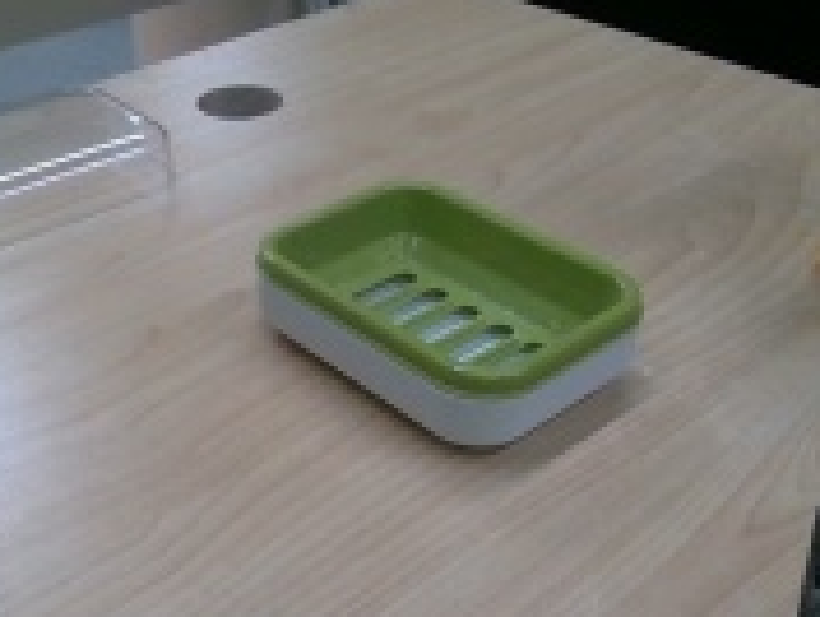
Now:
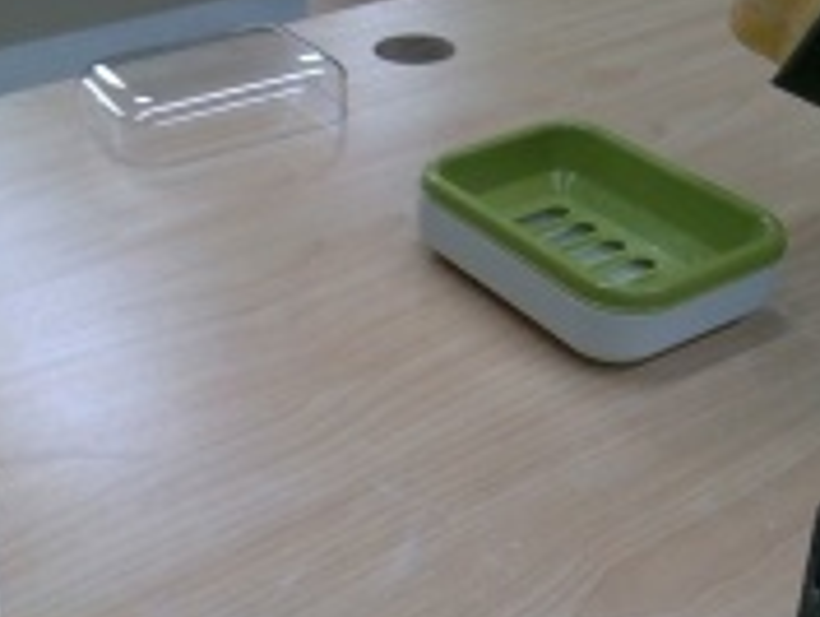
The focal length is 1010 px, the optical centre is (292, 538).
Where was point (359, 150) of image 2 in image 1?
[190, 220]
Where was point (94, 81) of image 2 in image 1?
out of view
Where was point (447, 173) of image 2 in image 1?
[284, 250]
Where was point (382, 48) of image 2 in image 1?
[206, 102]
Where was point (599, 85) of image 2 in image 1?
[433, 131]
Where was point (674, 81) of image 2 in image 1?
[507, 122]
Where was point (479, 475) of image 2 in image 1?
[352, 595]
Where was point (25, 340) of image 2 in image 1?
out of view
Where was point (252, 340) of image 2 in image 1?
[89, 454]
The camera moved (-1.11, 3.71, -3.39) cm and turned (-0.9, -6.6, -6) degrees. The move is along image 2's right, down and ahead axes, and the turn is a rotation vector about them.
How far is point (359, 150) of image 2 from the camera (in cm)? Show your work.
Same point in image 1: (190, 220)
Lens distortion: small
Without the rotation = (190, 220) rotated by (0.9, 6.6, 6) degrees = (341, 201)
Disparity in y = 201 − 150 = 51 px
Pixels from centre = 201 − 538 = -337 px
Depth = (focal length × move down − pixels from centre × move ahead) / disparity = (1010 × 3.71 − (-337) × (-3.39)) / 51 = (3747.1 − 1142.43) / 51 = 2604.67 / 51 = 51.1 cm
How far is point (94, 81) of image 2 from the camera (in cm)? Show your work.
Same point in image 1: out of view, so can't triangulate
Depth by eye ≈ 54.8 cm
